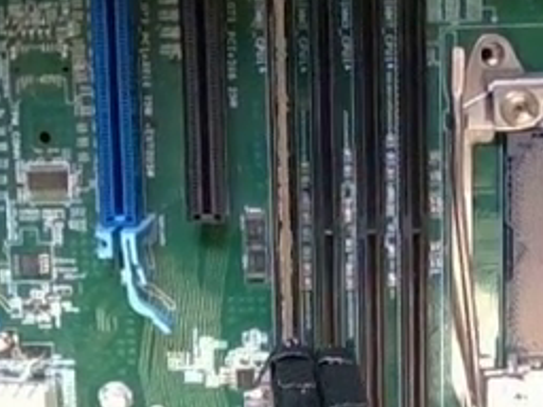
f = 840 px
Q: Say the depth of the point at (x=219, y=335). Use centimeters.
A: 20.8 centimeters
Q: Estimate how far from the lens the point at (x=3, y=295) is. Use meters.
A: 0.207 meters
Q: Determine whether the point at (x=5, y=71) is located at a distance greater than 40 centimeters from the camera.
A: No
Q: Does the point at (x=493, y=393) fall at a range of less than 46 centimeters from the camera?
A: Yes
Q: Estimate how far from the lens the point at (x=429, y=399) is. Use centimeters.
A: 20.8 centimeters
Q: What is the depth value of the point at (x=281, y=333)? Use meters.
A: 0.206 meters
